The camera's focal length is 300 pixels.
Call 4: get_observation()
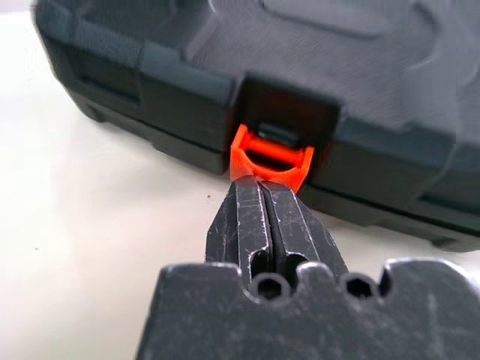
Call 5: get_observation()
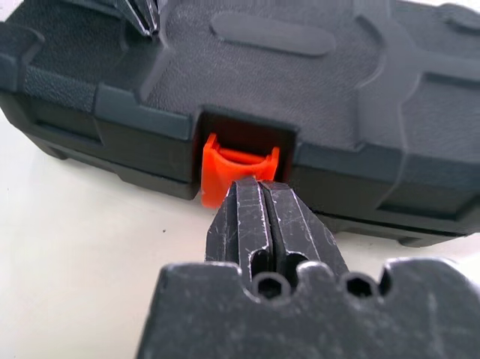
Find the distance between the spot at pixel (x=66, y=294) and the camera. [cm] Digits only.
12.4

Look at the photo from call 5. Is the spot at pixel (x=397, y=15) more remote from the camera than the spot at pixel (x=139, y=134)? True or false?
True.

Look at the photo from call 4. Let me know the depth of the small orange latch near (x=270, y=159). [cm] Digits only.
10.9

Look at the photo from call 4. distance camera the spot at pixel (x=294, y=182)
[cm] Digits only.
10.7

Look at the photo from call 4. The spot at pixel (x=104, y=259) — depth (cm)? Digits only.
12.4

